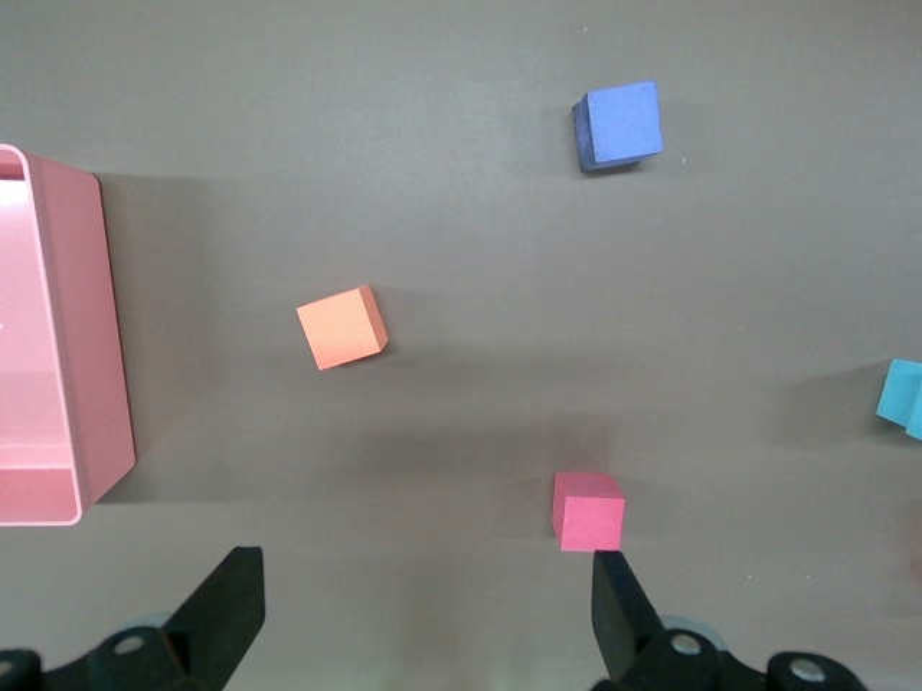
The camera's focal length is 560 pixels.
**Question:** How far must I translate sideways so my jaws align with the blue block at (615, 121), in mm? No need to be exact. Tell me briefly.
**Answer:** Approximately 136 mm to the right.

**Question:** How far must I translate sideways so my jaws align with the orange block at (343, 327), in mm? No need to be exact. Tell me briefly.
**Answer:** Approximately 99 mm to the left.

**Question:** What's the remaining forward stroke to the blue block at (615, 121), in mm? No need to be exact. Tell me briefly.
**Answer:** 324 mm more.

**Question:** Distance the end effector must still advance to draw level with the orange block at (343, 327), in mm? No need to be exact. Tell me briefly.
**Answer:** Roughly 341 mm.

